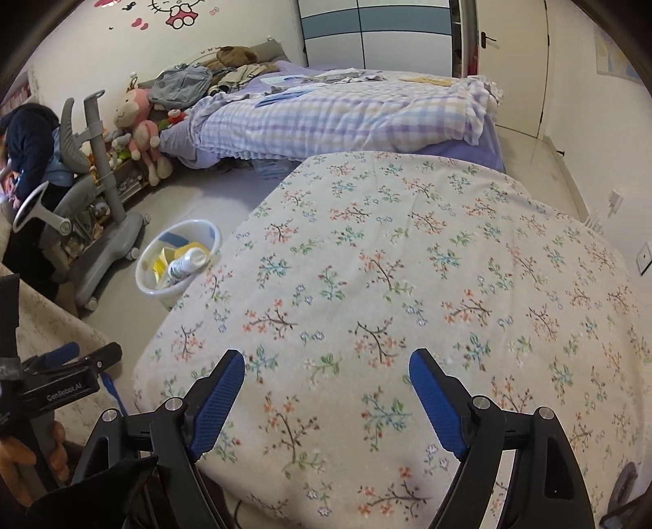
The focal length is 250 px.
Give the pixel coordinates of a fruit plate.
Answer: I'd need a view that shows the fruit plate, and this one doesn't.
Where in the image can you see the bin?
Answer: (179, 260)
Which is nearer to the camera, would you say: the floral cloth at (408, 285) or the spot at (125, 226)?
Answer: Comparing the floral cloth at (408, 285) and the spot at (125, 226), the smaller distance from the camera belongs to the floral cloth at (408, 285).
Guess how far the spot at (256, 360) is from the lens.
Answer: From where the picture was taken, the spot at (256, 360) is about 0.237 meters away.
